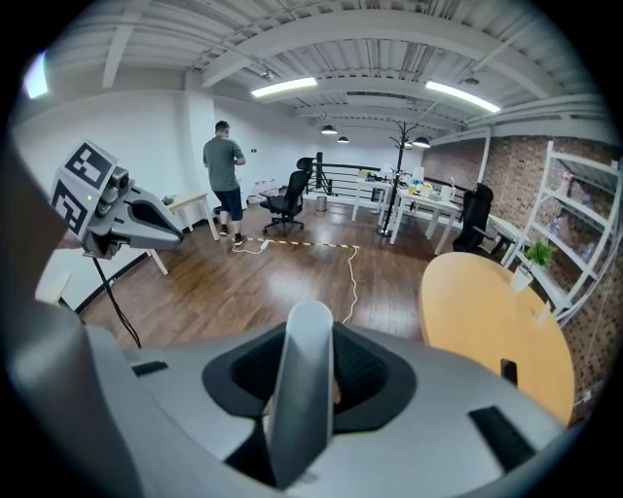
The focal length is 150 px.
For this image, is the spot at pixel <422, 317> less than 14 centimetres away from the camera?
no
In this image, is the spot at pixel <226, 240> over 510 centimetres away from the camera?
no
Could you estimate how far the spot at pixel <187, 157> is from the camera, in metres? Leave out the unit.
1.90
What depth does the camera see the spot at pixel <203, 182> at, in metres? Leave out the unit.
2.21
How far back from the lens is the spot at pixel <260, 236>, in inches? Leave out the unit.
85
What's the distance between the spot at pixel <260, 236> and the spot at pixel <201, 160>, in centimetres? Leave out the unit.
183
